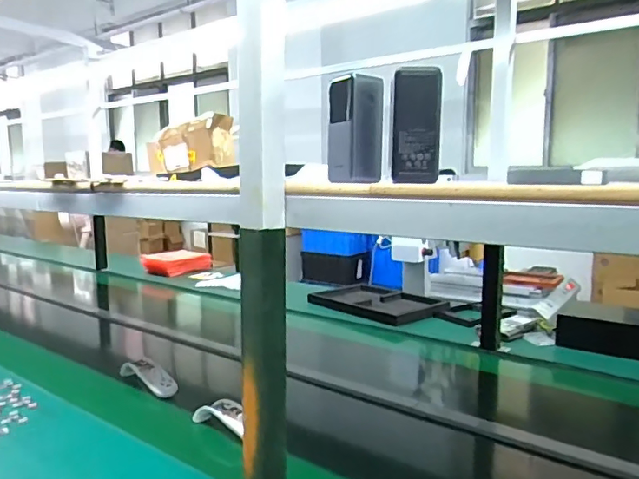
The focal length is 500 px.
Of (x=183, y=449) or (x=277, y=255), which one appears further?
(x=183, y=449)

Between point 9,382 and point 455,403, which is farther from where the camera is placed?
point 455,403

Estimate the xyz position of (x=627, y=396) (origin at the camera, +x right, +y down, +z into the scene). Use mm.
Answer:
(733, 373, 1201)

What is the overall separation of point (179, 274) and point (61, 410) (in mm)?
1225

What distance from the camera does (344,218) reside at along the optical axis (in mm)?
585

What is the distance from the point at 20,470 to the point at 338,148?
678mm

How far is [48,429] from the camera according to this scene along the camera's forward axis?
880 mm

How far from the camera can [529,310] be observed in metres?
1.625

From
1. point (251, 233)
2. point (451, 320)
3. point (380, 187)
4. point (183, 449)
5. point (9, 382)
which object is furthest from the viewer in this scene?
point (451, 320)

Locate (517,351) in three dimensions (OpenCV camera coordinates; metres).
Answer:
(0.521, 0.297, 1.330)

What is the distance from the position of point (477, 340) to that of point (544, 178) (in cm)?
81.1

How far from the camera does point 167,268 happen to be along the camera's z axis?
2.139m

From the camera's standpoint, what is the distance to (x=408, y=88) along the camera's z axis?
53.7 centimetres

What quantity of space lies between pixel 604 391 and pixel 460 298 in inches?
31.29

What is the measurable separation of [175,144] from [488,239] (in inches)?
56.06

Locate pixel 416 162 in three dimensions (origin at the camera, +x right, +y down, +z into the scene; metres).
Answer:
(0.107, -0.085, 0.555)

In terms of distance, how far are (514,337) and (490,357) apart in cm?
10.4

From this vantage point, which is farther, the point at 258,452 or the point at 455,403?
the point at 455,403

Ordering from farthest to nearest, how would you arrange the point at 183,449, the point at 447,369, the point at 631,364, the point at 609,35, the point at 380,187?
the point at 609,35 → the point at 447,369 → the point at 631,364 → the point at 183,449 → the point at 380,187

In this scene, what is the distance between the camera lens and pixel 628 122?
93.36 inches

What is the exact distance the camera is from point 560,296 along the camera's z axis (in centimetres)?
188.7

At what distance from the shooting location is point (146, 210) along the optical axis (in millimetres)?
782

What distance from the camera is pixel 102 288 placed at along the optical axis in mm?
2263
